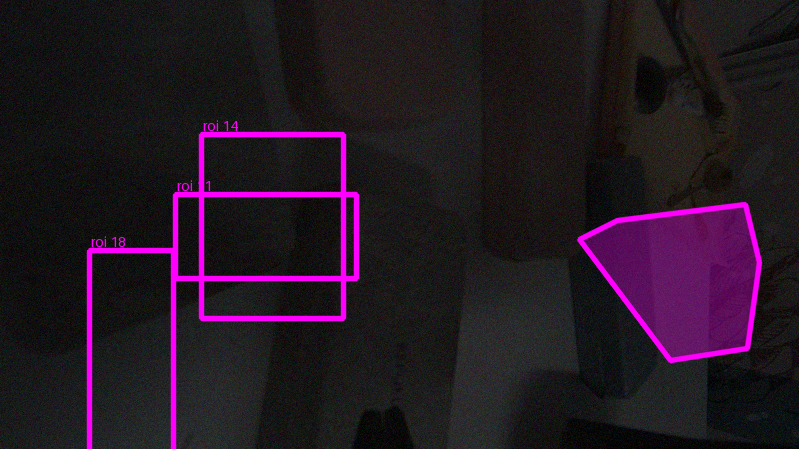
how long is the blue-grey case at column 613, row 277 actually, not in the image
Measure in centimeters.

approx. 15.8 cm

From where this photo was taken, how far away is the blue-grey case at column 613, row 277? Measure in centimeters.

approx. 26.4 cm

